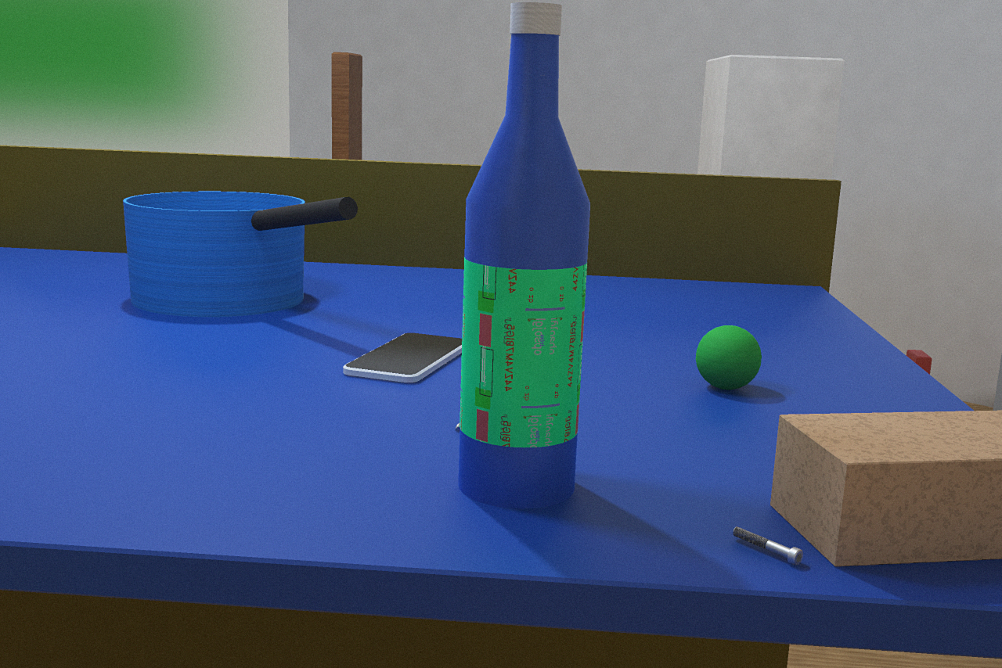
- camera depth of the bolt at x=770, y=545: 23.0 inches.
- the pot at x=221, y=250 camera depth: 43.3 inches.
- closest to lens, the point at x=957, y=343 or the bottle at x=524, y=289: The bottle at x=524, y=289.
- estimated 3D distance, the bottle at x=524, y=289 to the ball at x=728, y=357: 13.1 inches.
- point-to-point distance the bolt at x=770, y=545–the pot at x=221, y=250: 28.2 inches.
